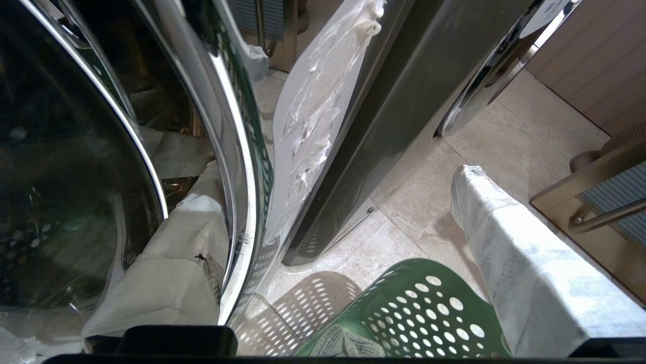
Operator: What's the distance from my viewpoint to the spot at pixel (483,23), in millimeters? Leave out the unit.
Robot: 210
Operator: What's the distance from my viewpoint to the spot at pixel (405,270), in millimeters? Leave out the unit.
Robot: 422
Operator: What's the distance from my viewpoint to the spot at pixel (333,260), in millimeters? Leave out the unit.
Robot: 686
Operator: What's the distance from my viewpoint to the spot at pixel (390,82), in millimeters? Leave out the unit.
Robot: 231
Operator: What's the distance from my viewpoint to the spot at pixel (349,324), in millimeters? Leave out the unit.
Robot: 616
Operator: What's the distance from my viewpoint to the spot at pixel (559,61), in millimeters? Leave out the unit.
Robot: 1136
